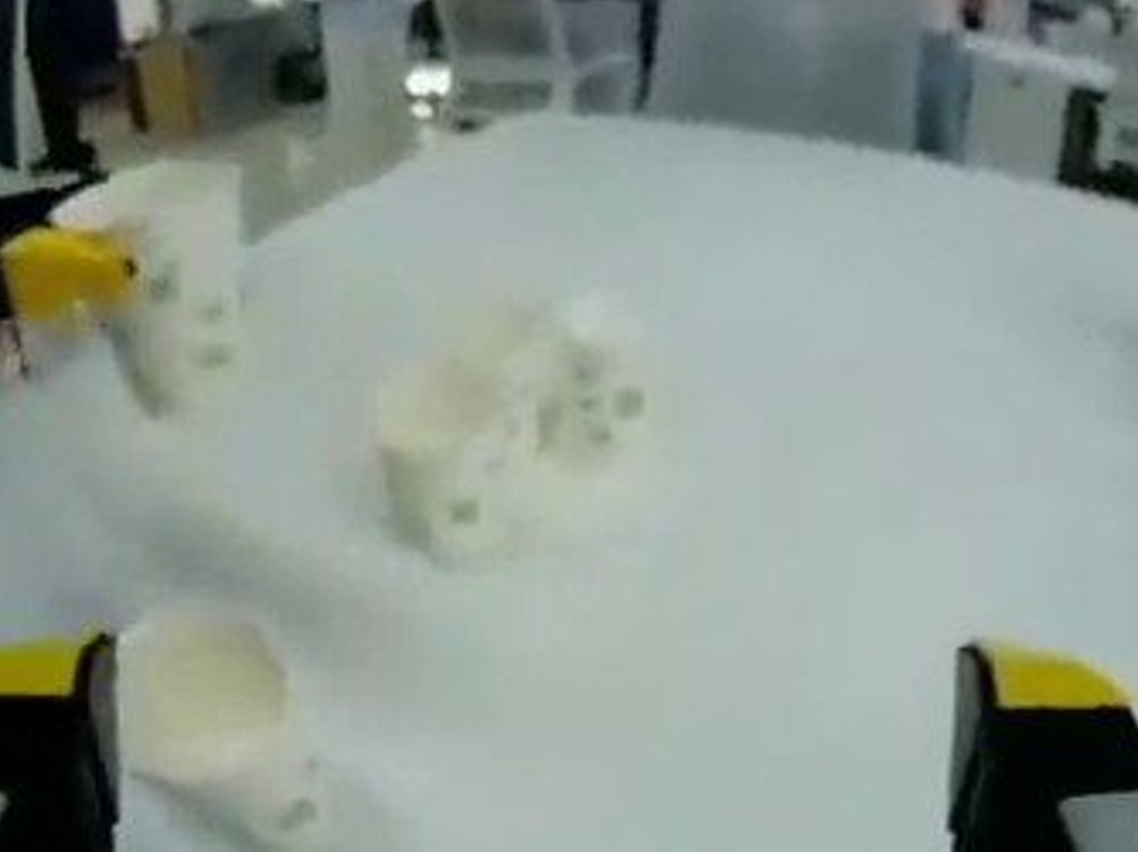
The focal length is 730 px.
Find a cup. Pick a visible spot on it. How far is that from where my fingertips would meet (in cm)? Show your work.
Where the fingertips would meet: pixel (587, 626), depth ≈ 12.8 cm
Cup: pixel (458, 437), depth ≈ 33.3 cm
Forward = object depth − fingertip depth = 33.3 − 12.8 = 20.5 cm
Right of the fingertips ≈ -4.3 cm
Down from the fingertips ≈ -0.6 cm
Total distance = √(forward² + right² + down²) = √(20.5² + (-4.3)² + (-0.6)²) = 21.0 cm
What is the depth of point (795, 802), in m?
0.23
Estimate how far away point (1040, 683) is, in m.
0.08
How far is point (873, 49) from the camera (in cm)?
95.3
